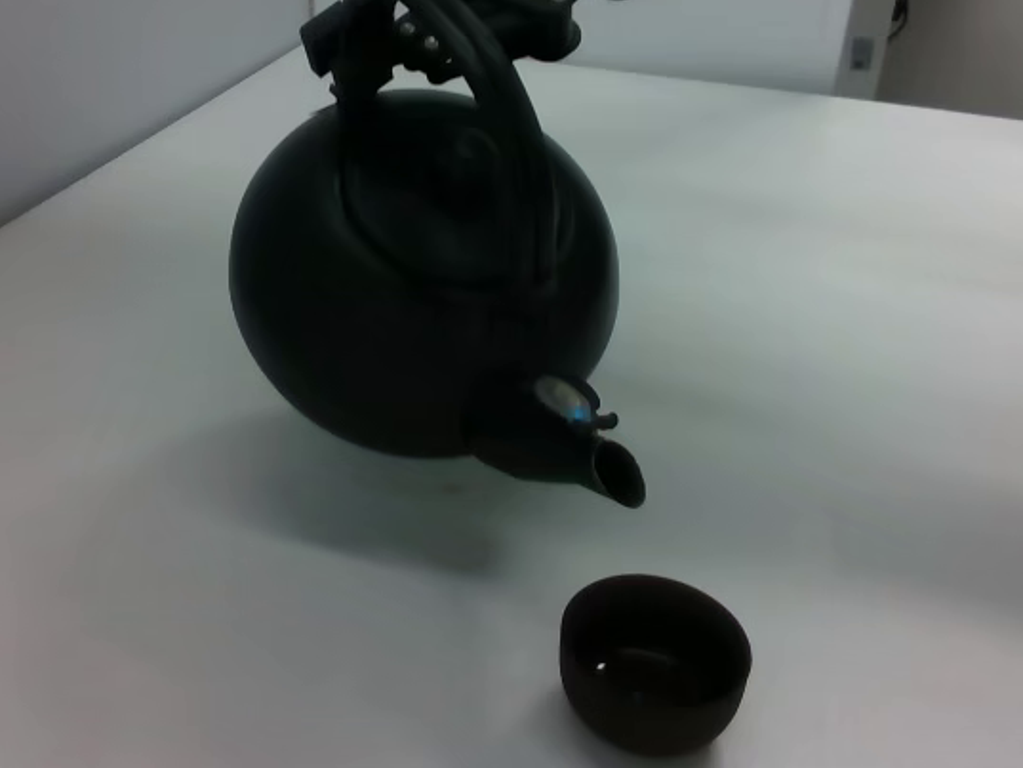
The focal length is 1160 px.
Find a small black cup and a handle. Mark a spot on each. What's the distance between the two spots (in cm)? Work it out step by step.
Small black cup: at (652, 664), depth ~ 33.9 cm
Handle: at (500, 103), depth ~ 32.7 cm
Gap in the image plane ~ 16.7 cm
Depth gap = 33.9 - 32.7 = 1.2 cm
Straight-line distance = sqrt(gap in the image plane**2 + depth gap**2) = sqrt(16.7**2 + 1.2**2) = 16.7 cm
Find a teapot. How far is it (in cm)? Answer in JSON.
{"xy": [423, 302], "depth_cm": 34.5}
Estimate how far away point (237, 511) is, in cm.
41.0
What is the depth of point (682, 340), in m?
0.520
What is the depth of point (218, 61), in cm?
80.0
